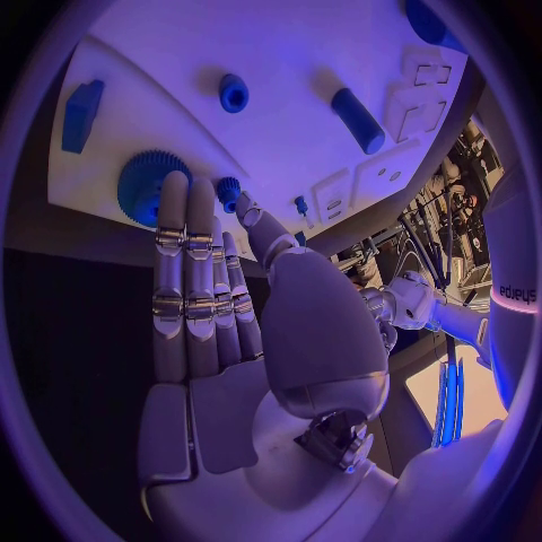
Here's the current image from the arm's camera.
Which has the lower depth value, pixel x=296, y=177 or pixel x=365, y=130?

pixel x=365, y=130

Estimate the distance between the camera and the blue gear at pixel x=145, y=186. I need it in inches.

roughly 3.0 in

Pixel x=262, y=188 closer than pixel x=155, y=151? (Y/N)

N

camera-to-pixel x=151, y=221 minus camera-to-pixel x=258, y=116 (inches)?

roughly 0.9 in

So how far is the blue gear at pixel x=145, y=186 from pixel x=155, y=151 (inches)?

roughly 0.8 in

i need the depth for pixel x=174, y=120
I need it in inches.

roughly 2.5 in

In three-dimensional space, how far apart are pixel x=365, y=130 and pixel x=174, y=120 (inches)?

roughly 4.3 in

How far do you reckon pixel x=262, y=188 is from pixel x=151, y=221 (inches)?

roughly 4.2 in

